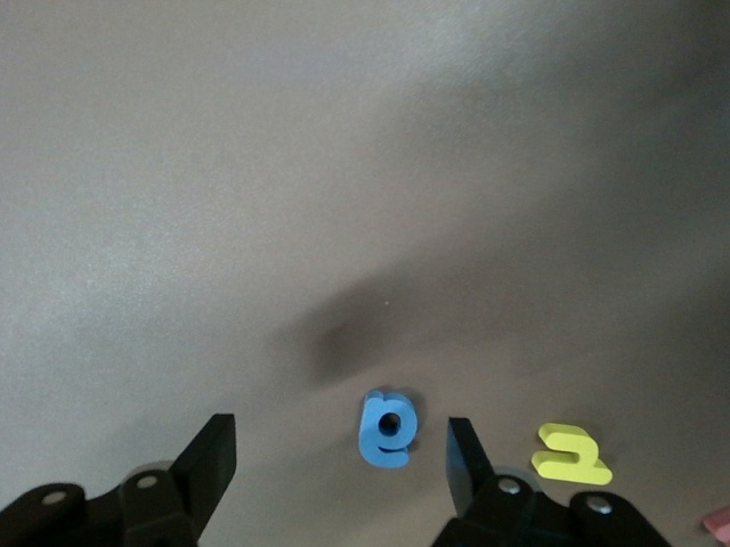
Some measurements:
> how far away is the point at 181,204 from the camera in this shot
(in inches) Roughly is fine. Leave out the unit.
7
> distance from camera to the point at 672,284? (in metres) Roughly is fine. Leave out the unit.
0.18
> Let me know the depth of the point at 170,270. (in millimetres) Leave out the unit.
181
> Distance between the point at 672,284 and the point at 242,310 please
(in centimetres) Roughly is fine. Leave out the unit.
18
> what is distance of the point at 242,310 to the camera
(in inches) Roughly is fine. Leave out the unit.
7
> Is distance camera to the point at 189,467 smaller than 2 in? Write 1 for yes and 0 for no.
0
